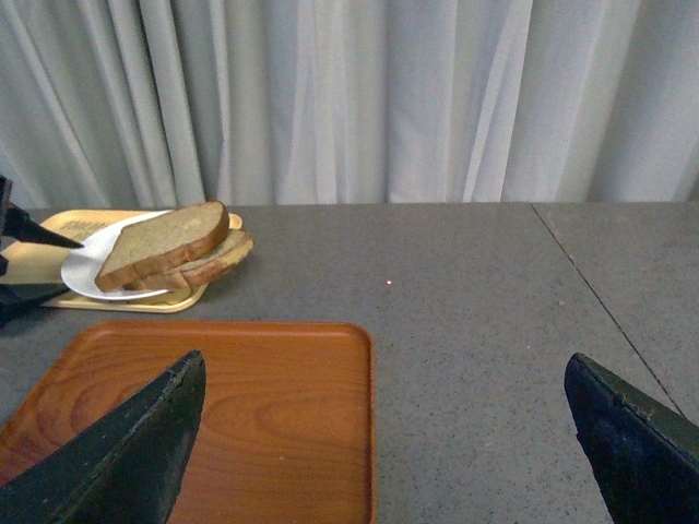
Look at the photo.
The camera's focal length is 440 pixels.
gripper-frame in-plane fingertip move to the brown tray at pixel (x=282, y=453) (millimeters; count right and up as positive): [-61, -227]
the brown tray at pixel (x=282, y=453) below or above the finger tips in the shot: below
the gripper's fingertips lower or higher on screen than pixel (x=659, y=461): higher
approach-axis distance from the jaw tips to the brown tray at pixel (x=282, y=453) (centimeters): 14.4
